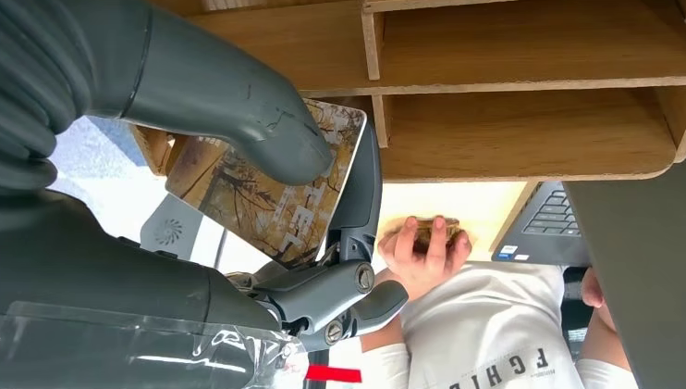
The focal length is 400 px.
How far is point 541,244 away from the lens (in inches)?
20.40

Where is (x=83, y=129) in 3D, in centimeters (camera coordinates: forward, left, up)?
(187.1, 125.1, 31.5)

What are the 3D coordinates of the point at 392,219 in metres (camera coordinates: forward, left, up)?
(0.530, -0.065, -0.034)

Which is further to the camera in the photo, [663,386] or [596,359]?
[596,359]

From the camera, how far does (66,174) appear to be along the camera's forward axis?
2277 millimetres

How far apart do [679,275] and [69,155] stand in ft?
8.186

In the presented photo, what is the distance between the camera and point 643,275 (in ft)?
0.872

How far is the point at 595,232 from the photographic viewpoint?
0.295m

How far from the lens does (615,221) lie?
11.63 inches

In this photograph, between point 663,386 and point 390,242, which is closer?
point 663,386

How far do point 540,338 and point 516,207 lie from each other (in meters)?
0.443

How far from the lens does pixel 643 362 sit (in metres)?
0.234

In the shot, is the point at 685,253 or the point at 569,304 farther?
the point at 569,304

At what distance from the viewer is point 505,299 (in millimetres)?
805

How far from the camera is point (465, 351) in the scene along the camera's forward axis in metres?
0.755

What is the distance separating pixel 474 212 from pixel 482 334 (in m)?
0.380

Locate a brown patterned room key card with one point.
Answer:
[266, 183]

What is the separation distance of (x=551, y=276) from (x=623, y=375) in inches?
8.33
